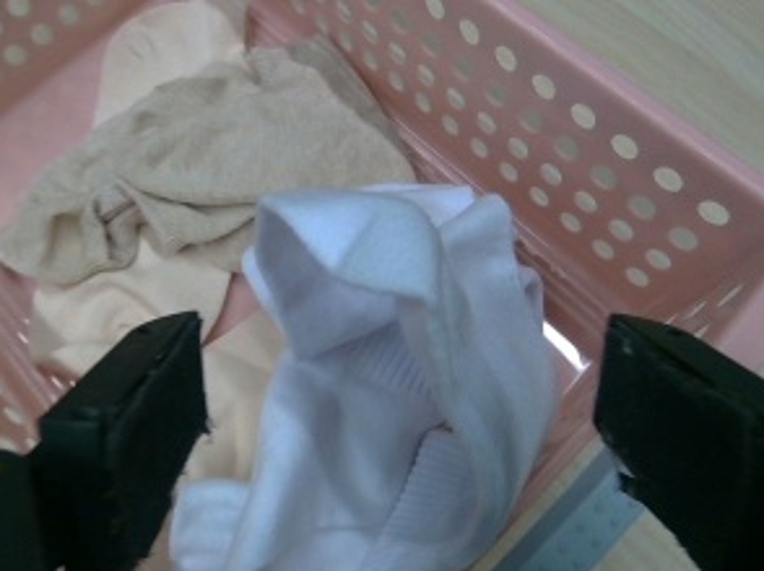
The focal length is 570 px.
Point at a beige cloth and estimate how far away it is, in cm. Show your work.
Location: (235, 136)
Edges: (14, 269), (367, 92)
Size in pixels = √((367 - 14)² + (269 - 92)²) = 395 px
Physical size ≈ 16.2 cm
Distance from the camera = focal length · physical size / size in pixels = 570 · 16.2 / 395 = 23.4 cm
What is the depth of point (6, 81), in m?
0.254
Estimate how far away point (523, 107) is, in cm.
18.3
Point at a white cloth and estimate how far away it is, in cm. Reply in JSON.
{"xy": [385, 460], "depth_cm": 18.4}
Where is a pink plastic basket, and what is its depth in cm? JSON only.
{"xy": [666, 240], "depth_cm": 17.4}
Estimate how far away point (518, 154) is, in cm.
20.1
